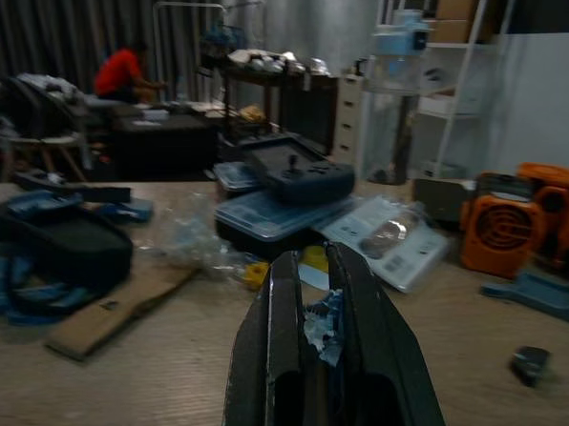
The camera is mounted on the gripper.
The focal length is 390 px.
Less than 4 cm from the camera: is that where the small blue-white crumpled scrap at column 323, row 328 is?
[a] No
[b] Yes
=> [a] No
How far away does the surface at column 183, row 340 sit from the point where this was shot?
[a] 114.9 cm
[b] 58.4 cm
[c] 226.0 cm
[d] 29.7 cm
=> [d] 29.7 cm
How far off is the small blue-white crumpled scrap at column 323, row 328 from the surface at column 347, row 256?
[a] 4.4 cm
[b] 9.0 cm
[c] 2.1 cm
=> [c] 2.1 cm
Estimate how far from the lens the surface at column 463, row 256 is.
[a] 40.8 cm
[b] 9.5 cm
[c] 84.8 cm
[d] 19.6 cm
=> [a] 40.8 cm
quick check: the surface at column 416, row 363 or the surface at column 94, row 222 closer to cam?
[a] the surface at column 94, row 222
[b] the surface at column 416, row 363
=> [b] the surface at column 416, row 363
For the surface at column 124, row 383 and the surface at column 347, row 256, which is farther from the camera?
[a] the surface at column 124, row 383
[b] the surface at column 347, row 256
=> [a] the surface at column 124, row 383
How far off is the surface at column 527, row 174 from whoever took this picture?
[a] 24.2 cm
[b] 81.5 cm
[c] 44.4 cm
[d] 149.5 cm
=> [c] 44.4 cm
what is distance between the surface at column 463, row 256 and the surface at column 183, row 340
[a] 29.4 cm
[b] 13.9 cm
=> [a] 29.4 cm
